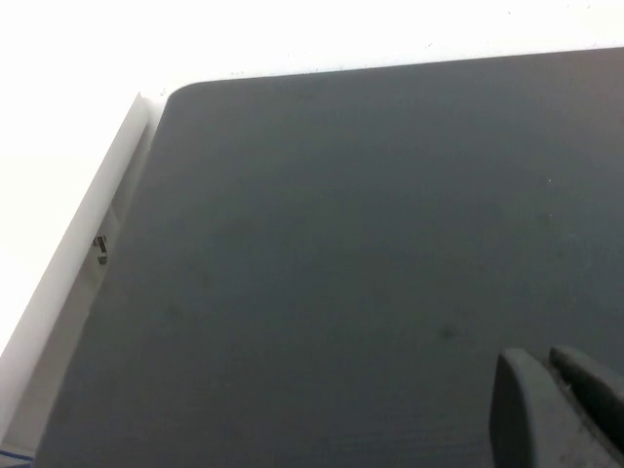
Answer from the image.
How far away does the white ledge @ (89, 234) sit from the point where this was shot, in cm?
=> 47.6cm or so.
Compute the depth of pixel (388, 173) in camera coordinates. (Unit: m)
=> 0.437m, roughly.
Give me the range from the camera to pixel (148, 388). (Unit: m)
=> 0.309m, roughly.
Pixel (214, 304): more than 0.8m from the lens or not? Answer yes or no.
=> No.
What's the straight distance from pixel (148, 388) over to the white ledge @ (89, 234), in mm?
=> Just about 208mm.
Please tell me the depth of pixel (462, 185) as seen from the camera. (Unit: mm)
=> That's 416mm.
